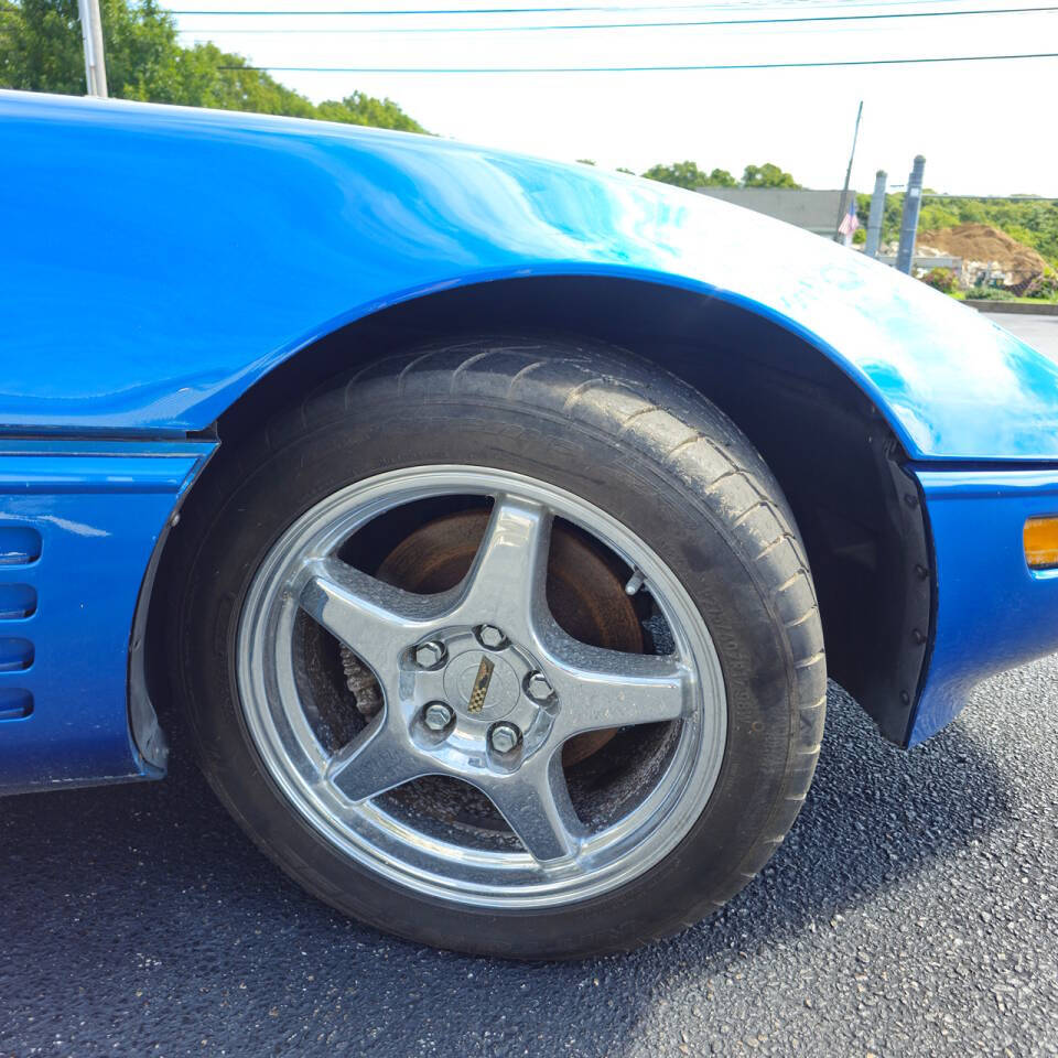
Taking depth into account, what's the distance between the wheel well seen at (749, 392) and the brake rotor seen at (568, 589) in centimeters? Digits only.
27.9
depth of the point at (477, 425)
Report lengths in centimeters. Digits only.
105.7
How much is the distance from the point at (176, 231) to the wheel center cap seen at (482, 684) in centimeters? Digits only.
47.0
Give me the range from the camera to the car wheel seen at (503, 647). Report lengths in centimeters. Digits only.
113.9
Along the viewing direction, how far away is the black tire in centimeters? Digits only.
105.2
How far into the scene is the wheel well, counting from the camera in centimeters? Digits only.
129.4
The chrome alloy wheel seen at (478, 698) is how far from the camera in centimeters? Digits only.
114.7
